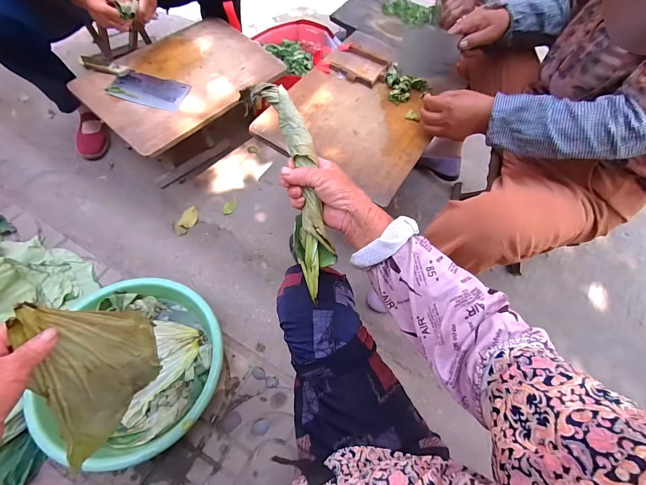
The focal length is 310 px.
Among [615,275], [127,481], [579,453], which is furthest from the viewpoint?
[615,275]

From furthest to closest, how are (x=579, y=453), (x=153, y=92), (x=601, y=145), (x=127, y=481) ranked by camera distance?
(x=153, y=92) > (x=127, y=481) > (x=601, y=145) > (x=579, y=453)

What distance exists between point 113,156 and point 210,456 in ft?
3.23

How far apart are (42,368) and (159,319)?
0.41m

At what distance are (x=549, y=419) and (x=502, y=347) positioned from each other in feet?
0.27

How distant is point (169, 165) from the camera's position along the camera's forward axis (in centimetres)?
103.5

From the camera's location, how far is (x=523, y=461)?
0.21 m

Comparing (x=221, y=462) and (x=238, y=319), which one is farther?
(x=238, y=319)

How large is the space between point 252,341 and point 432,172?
831 mm

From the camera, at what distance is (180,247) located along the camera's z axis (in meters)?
0.90

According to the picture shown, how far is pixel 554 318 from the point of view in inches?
39.23

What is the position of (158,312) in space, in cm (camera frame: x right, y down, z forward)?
(-37.7, 15.9, 71.6)

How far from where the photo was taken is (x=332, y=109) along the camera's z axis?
704 millimetres

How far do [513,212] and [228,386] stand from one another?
0.68 meters

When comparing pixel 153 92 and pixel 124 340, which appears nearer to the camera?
pixel 124 340

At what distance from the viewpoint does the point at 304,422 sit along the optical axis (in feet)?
1.45

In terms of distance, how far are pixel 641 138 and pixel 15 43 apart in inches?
52.39

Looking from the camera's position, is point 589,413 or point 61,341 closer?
point 589,413

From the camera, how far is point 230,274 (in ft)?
2.85

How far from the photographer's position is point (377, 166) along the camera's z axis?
641 mm

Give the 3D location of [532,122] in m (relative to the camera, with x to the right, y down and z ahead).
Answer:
(0.375, -0.215, 0.561)

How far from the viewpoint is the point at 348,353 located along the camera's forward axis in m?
0.43

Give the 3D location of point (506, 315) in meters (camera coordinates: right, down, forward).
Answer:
(0.184, 0.074, 0.314)
